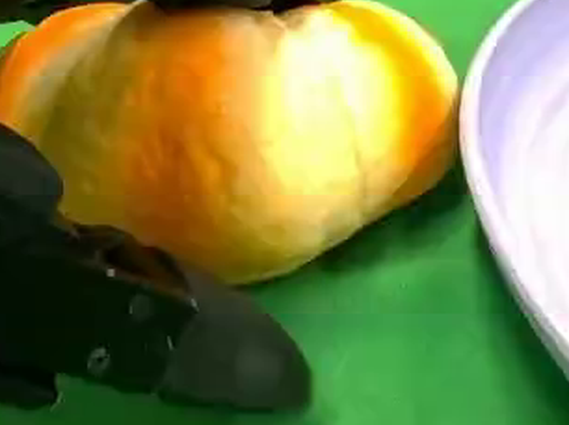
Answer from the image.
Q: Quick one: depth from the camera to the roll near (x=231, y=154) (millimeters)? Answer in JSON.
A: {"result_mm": 123}
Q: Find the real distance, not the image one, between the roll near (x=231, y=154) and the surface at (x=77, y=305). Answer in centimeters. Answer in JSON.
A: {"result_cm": 4.6}
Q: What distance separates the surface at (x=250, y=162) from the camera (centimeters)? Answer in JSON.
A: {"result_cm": 12.3}
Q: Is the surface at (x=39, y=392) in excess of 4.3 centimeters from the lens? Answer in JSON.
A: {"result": true}
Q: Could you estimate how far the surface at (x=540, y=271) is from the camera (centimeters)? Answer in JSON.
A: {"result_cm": 14.0}
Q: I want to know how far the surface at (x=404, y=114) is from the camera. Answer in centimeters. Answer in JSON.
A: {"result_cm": 14.0}
